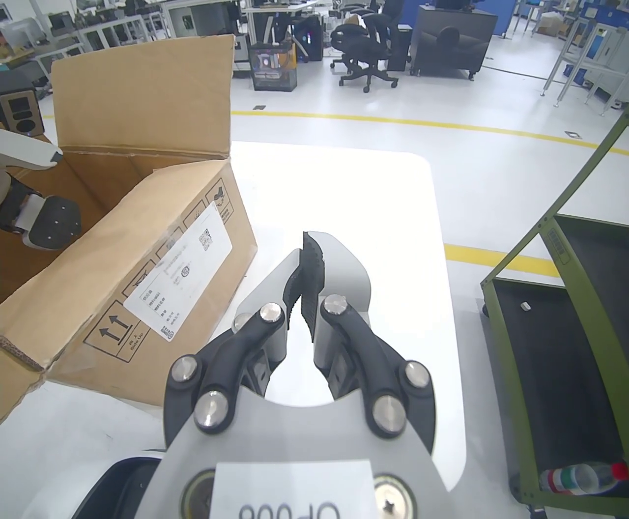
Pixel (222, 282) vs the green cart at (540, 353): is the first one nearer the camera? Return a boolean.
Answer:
True
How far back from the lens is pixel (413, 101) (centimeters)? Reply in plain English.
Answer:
In camera coordinates, pixel (413, 101) has a depth of 217.4 cm.
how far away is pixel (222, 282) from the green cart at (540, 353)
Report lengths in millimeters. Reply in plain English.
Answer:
In the real scene, the green cart at (540, 353) and pixel (222, 282) are separated by 971 mm, point to point.
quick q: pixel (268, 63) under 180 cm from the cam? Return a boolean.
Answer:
False
